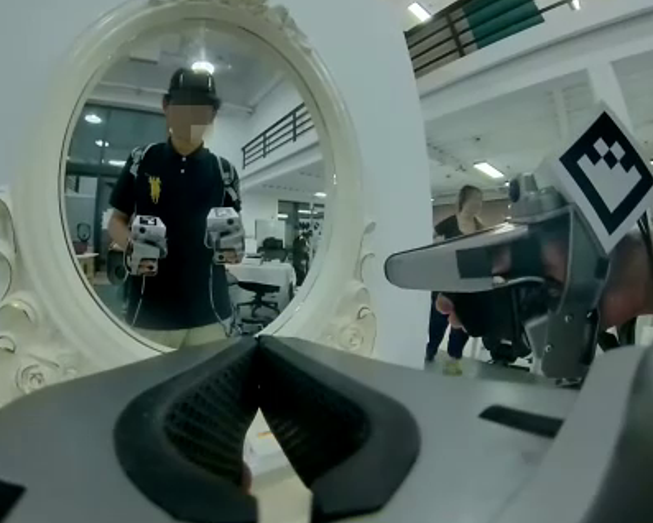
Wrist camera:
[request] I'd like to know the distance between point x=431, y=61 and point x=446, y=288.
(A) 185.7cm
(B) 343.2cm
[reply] (B)
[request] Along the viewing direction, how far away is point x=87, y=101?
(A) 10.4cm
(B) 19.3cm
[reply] (B)
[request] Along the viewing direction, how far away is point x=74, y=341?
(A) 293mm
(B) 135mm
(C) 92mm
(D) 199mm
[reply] (D)
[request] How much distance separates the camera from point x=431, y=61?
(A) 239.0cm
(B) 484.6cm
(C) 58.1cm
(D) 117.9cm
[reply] (A)
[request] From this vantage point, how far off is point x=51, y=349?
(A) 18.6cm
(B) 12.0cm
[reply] (A)
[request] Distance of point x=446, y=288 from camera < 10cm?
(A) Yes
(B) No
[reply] (B)
